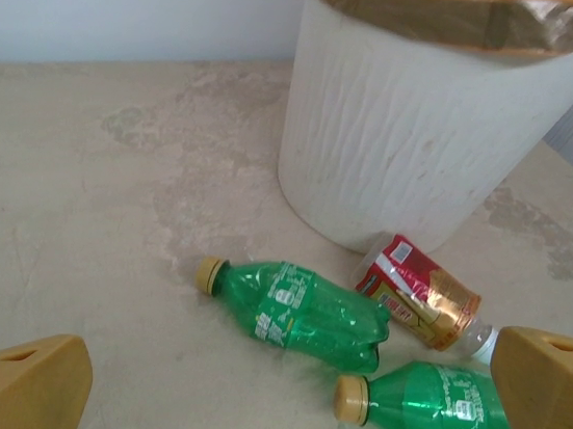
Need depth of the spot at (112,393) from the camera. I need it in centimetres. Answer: 28.5 cm, roughly.
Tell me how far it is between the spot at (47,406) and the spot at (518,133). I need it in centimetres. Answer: approx 32.2 cm
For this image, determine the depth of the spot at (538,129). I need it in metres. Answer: 0.304 m, roughly.
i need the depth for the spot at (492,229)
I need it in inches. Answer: About 19.1 in from the camera.
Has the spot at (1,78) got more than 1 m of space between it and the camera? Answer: no
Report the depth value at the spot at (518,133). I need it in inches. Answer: The spot at (518,133) sits about 11.7 in away.
